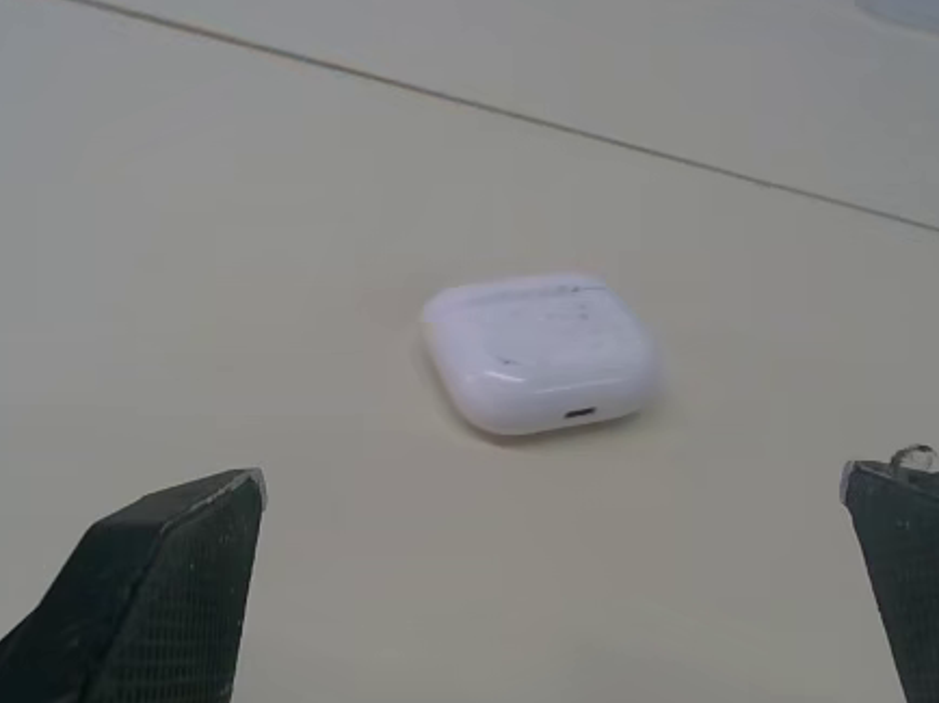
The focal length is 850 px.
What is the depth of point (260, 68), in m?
0.309
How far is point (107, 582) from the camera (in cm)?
6.8
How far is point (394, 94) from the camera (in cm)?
30.8
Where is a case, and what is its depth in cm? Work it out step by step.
Location: (541, 353)
Edges: (436, 373), (646, 331)
Size in the image = √((646 − 436)² + (373 − 331)²) = 214 px
Actual size ≈ 4.9 cm
Depth = focal length × actual size / size in the image = 850 × 4.9 / 214 = 19.5 cm
